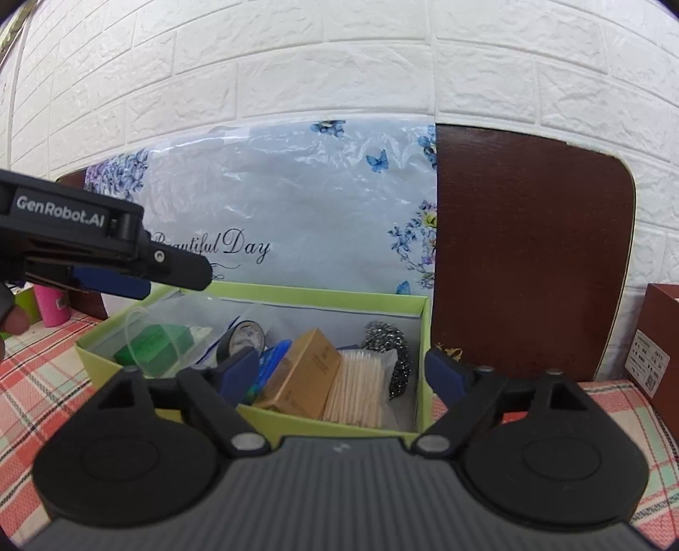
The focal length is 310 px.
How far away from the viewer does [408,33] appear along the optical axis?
0.228m

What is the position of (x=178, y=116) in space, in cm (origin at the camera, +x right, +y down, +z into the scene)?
(-19.3, -18.8, 30.7)

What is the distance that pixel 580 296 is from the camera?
240mm

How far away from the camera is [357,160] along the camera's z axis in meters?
0.258

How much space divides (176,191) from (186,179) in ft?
0.067

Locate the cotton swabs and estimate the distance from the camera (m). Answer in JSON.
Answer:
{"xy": [360, 388], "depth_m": 0.193}

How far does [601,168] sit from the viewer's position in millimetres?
203

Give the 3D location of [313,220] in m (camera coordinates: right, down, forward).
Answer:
(-0.024, -0.049, 0.282)

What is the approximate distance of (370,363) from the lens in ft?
0.708

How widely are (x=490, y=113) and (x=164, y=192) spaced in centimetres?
34.9

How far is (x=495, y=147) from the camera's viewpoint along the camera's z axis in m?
0.227

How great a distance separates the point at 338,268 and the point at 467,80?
217 millimetres

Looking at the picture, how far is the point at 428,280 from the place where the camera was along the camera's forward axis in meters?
0.275

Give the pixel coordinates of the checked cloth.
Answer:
(34, 373)

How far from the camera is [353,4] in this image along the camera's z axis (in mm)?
228

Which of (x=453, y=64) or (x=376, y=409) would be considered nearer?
(x=376, y=409)

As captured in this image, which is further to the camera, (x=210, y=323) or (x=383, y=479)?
(x=210, y=323)

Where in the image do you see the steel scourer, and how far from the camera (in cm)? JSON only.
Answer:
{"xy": [388, 350], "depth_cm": 23.1}

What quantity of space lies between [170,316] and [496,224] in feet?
1.130

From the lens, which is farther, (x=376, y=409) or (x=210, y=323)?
(x=210, y=323)
